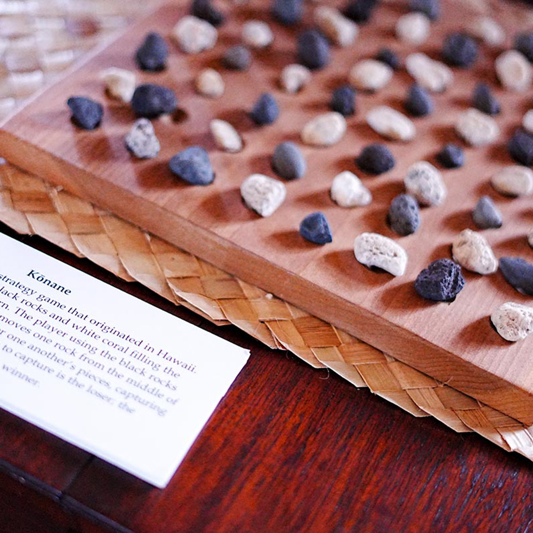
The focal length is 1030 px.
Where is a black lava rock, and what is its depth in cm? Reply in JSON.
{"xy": [440, 281], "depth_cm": 38.1}
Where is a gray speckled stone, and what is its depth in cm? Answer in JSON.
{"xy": [404, 215], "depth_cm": 40.9}
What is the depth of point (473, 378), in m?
0.37
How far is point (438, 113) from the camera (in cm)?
47.7
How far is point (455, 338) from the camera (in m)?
0.38
